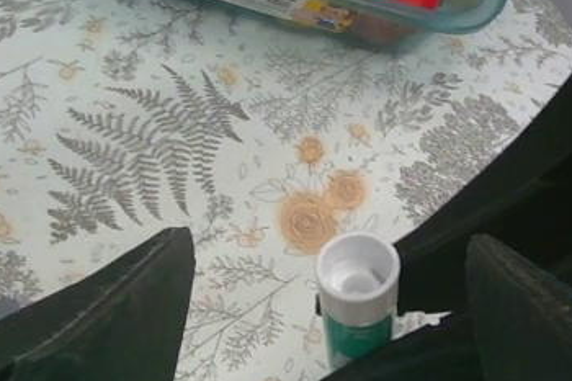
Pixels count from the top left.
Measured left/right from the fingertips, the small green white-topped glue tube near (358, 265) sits 0.3 inches right.
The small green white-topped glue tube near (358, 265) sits 6.2 inches from the camera.
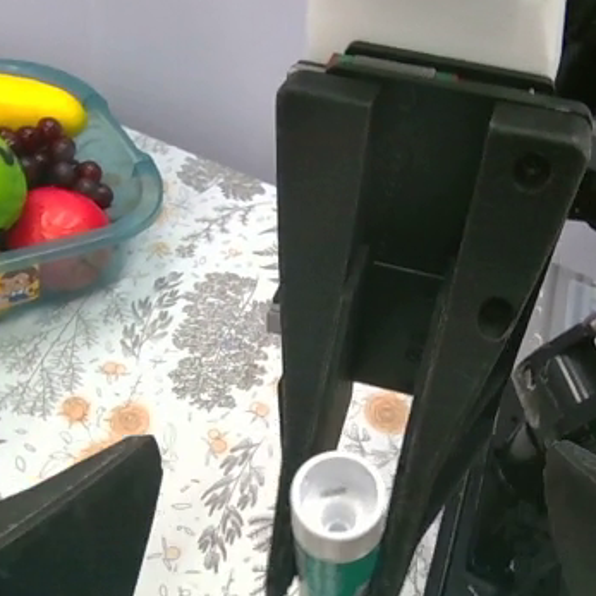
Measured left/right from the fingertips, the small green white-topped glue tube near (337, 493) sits 0.1 inches left.
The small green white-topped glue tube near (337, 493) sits 5.5 inches from the camera.
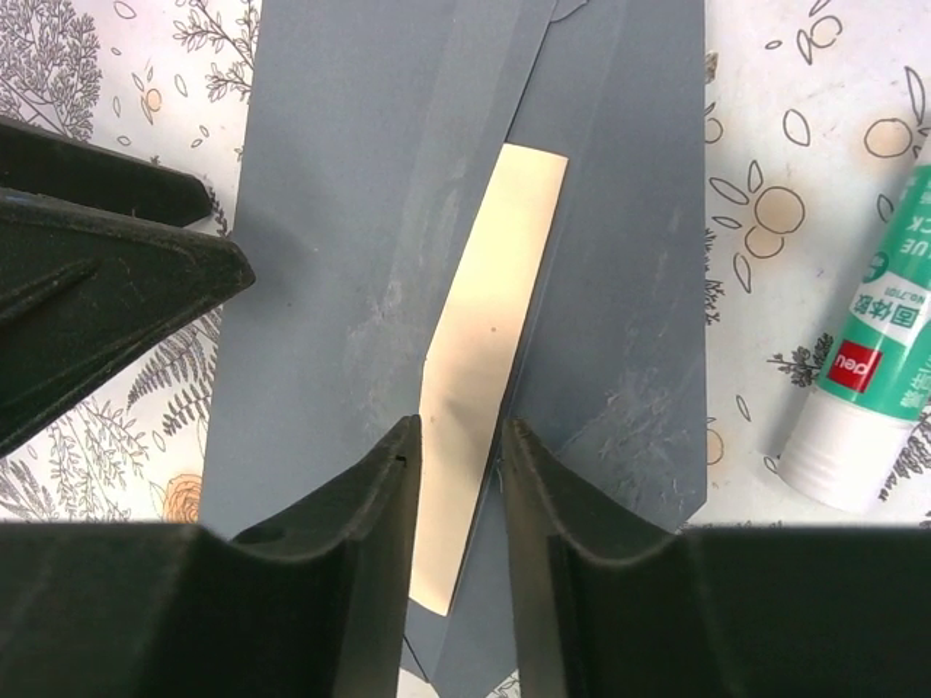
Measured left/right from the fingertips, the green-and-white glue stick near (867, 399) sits 3.2 inches right.
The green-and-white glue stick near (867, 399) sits 4.5 inches from the camera.
